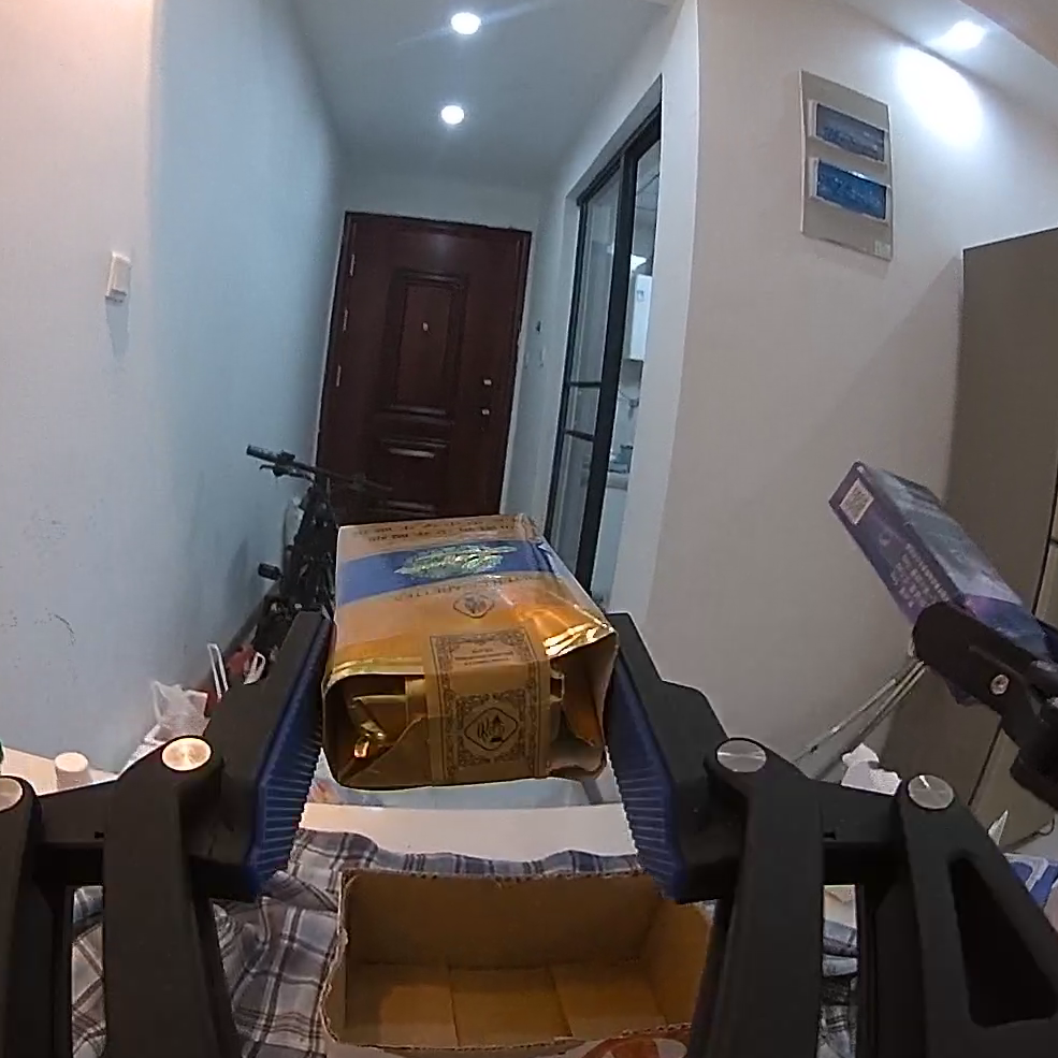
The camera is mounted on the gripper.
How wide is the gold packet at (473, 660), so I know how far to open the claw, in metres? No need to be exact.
About 0.05 metres across.
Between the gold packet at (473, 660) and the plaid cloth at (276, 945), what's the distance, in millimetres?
388 millimetres or so.
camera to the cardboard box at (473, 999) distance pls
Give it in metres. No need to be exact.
0.31 metres or so.
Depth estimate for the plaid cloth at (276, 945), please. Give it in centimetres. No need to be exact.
33 centimetres or so.
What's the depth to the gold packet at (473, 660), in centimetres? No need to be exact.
Close to 10 centimetres.
